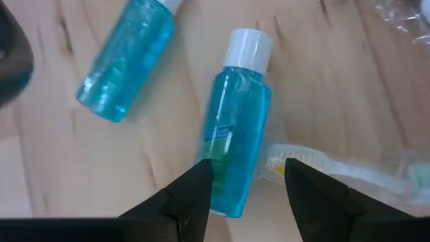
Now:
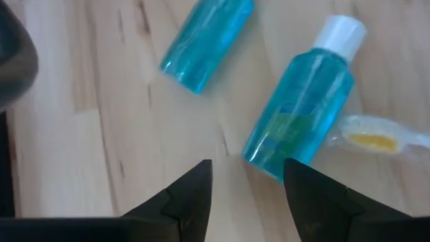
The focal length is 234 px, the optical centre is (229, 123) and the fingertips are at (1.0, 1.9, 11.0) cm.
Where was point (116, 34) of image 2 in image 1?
[37, 56]
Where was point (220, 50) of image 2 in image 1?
[142, 74]
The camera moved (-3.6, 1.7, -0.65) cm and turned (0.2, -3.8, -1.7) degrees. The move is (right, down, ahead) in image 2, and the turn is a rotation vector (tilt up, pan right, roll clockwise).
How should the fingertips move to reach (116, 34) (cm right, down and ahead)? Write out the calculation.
In image 1: (37, 56)
Lens distortion: small
Corrected for the turn = (37, 56) rotated by (-0.2, 3.8, 1.7) degrees = (64, 55)
Shift in x = 64 − 116 = -52 px
Pixels from centre = 64 − 229 = -165 px
Depth = (focal length × move right − pixels from centre × move ahead) ÷ shift = (234 × (-3.6) − (-165) × (-0.65)) ÷ (-52) = (-842.4 − 107.25) ÷ (-52) = -949.65 ÷ (-52) = 18.3 cm
Right of the camera = (x − centre x) × depth ÷ focal length = (116 − 229) × 18.3 ÷ 234 = -8.8 cm
Down from the camera = (y − centre y) × depth ÷ focal length = (34 − 123) × 18.3 ÷ 234 = -7.0 cm
From the fingertips = (right, down, depth) − fingertips = (-8.8, -7.0, 18.3) − (1.0, 1.9, 11.0) = (-9.8, -8.9, 7.3) cm
Between the fingers? no
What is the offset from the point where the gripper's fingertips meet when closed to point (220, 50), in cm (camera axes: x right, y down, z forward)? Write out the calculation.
In image 1: (142, 74)
Lens distortion: small
Corrected for the turn = (142, 74) rotated by (-0.2, 3.8, 1.7) degrees = (161, 74)
Shift in x = 161 − 220 = -59 px
Pixels from centre = 161 − 229 = -68 px
Depth = (focal length × move right − pixels from centre × move ahead) ÷ shift = (234 × (-3.6) − (-68) × (-0.65)) ÷ (-59) = (-842.4 − 44.2) ÷ (-59) = -886.6 ÷ (-59) = 15.0 cm
Right of the camera = (x − centre x) × depth ÷ focal length = (220 − 229) × 15.0 ÷ 234 = -0.6 cm
Down from the camera = (y − centre y) × depth ÷ focal length = (50 − 123) × 15.0 ÷ 234 = -4.7 cm
From the fingertips = (right, down, depth) − fingertips = (-0.6, -4.7, 15.0) − (1.0, 1.9, 11.0) = (-1.6, -6.6, 4.0) cm
Between the fingers? no
